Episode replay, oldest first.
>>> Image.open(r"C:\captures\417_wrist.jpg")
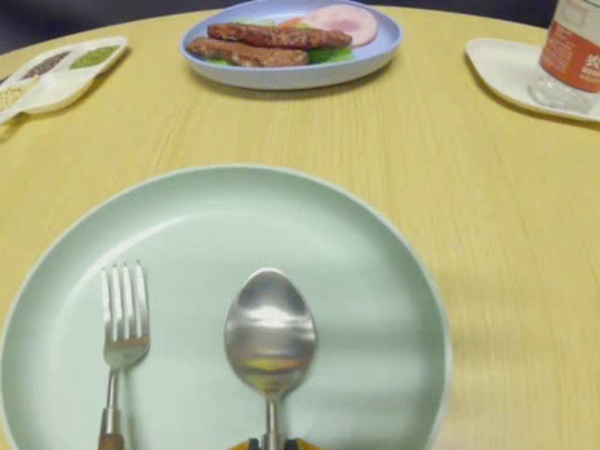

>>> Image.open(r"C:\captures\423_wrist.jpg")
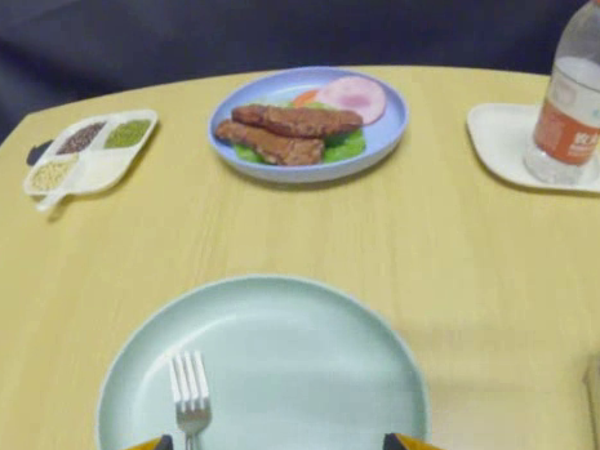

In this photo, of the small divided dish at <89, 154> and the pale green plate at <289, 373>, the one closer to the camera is the pale green plate.
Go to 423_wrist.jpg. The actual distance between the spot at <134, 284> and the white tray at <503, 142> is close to 15 inches.
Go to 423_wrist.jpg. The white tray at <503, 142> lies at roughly 15 inches from the camera.
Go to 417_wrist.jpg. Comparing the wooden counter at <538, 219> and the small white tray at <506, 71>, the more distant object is the small white tray.
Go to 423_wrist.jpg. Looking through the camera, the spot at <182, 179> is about 16 inches away.
